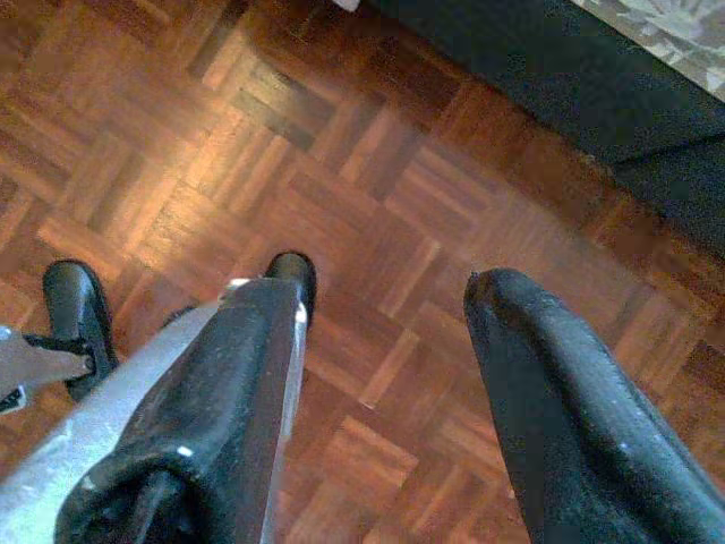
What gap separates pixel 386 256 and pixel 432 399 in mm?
227

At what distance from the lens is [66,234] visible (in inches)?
24.80

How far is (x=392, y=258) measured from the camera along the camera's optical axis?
25.90 inches

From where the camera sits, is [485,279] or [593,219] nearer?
[485,279]

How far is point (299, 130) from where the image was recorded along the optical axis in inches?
24.77

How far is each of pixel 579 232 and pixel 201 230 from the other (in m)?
0.554

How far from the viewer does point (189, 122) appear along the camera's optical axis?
62.8cm

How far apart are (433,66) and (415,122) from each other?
0.083 m

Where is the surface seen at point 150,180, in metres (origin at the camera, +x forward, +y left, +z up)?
(0.628, 0.296, 0.121)

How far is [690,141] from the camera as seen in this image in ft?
1.579

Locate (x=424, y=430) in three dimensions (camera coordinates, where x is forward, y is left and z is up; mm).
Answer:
(683, -95, -248)

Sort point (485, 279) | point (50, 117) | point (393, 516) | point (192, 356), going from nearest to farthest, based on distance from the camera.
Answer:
point (192, 356)
point (485, 279)
point (50, 117)
point (393, 516)

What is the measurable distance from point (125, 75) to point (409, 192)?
42.7cm

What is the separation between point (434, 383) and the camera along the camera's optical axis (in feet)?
2.216

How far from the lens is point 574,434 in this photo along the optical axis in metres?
0.057

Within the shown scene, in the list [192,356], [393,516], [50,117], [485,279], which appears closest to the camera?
[192,356]

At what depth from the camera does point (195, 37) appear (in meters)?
0.616

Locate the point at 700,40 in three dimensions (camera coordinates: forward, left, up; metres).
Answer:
(0.377, -0.286, 0.191)

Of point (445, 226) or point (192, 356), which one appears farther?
point (445, 226)

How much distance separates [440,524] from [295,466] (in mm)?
246

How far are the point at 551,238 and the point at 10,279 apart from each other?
77.9 cm

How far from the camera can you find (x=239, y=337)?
6.8cm
